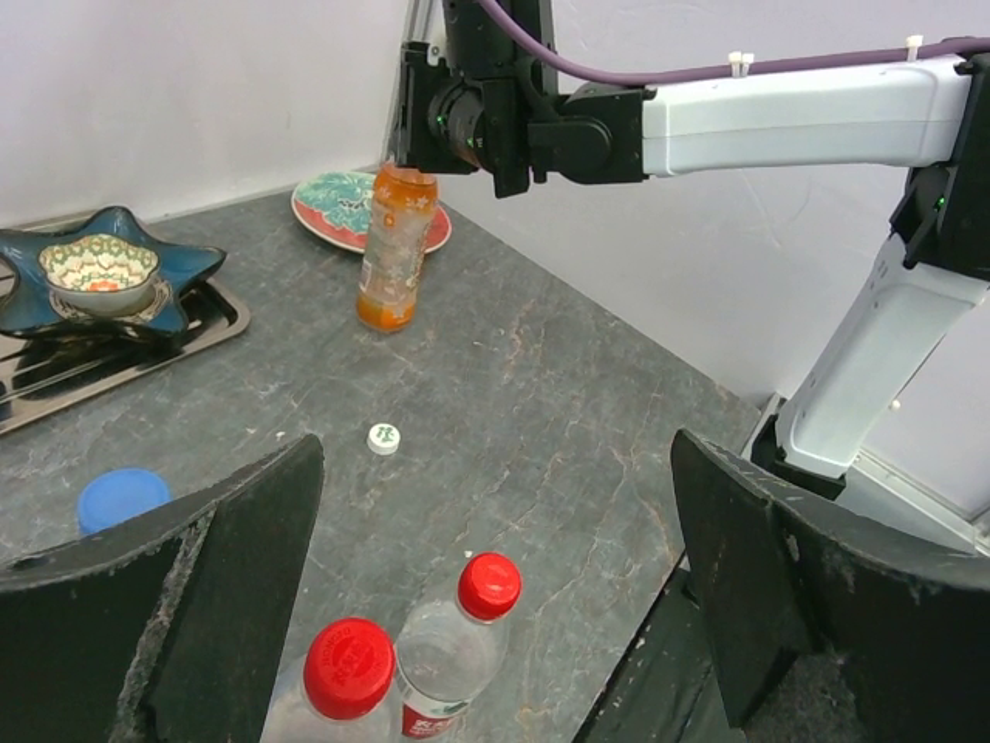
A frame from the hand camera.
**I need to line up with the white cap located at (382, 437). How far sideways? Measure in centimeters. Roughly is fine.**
Left by 11 cm.

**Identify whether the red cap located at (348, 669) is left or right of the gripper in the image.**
Left.

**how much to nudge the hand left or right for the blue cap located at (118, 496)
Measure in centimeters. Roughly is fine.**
Left by 15 cm.

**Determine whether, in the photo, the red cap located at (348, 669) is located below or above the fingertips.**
Below.

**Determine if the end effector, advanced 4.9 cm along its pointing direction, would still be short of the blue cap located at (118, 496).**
No.

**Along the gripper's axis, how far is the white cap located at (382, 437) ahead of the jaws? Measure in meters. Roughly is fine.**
0.24 m.

